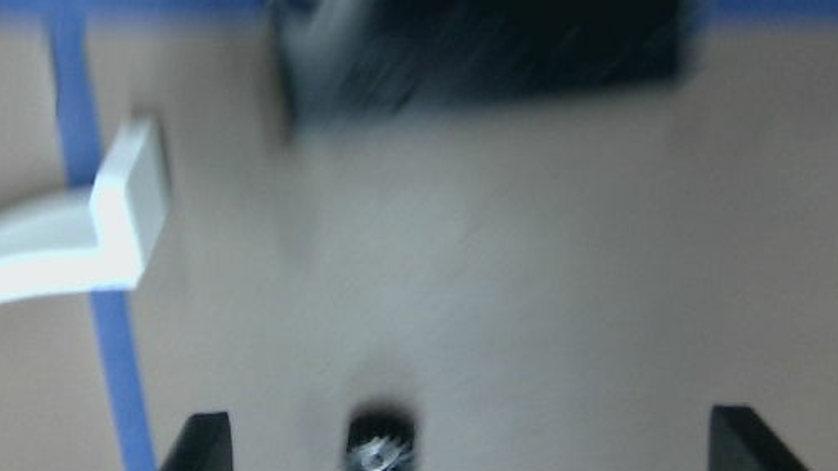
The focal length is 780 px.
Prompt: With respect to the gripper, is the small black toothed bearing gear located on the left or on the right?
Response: left

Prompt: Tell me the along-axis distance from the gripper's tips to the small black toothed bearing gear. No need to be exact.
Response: 10 centimetres

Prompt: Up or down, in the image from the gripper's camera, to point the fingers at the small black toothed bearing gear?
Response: down

